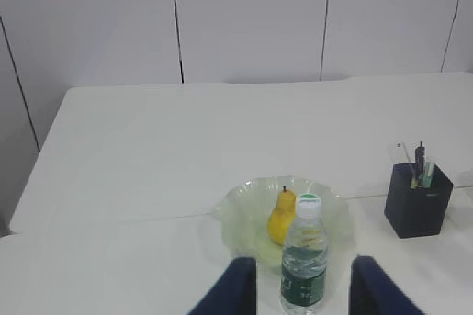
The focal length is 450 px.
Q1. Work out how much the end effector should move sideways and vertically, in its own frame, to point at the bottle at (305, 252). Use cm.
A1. 0.8 cm to the right, 21.9 cm down.

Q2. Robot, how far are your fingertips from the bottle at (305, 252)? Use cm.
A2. 43.8 cm.

